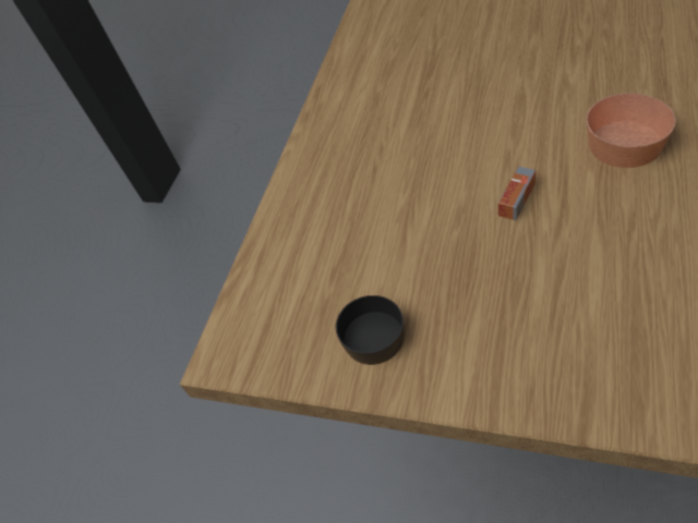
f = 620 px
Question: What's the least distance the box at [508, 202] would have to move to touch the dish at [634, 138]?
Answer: 3 inches

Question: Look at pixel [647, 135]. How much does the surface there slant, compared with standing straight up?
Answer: 90 deg

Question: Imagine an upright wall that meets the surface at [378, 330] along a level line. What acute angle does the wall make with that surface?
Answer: 90 deg

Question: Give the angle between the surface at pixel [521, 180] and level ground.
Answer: 1 deg

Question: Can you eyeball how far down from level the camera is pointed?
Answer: 50 deg

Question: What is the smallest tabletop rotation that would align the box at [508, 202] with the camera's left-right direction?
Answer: 60 deg

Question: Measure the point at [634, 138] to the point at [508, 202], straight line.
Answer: 7 inches

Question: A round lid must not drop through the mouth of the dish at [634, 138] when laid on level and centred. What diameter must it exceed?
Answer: 3 inches

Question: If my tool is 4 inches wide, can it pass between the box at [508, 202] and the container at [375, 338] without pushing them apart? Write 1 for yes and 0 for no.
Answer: 1

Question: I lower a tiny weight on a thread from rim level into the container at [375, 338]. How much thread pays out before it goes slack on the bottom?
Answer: 1 inch

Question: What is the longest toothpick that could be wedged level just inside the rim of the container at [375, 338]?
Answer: 2 inches

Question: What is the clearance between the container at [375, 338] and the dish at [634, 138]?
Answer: 11 inches

